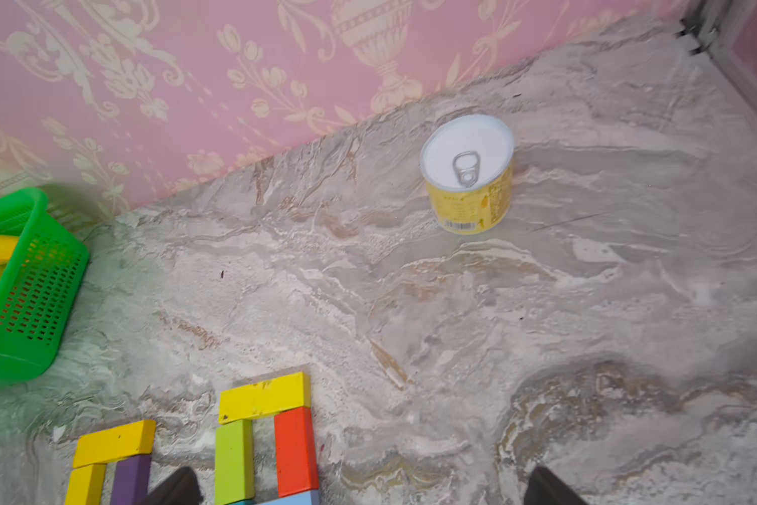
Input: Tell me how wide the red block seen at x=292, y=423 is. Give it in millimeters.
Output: 33 mm.
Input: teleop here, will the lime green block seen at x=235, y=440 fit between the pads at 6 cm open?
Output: Yes.
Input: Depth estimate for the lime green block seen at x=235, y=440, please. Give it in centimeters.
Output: 30.0 cm.
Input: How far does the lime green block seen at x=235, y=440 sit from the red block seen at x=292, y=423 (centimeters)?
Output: 5.8 cm.
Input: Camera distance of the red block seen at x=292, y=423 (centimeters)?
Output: 28.8 cm.
